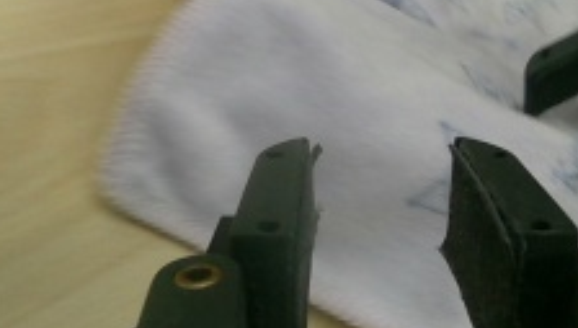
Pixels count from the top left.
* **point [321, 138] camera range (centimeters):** 16.2
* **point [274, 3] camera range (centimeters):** 16.9
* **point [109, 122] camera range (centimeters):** 17.4
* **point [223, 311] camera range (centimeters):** 6.3
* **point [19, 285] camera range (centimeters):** 13.8
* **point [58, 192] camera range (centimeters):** 15.5
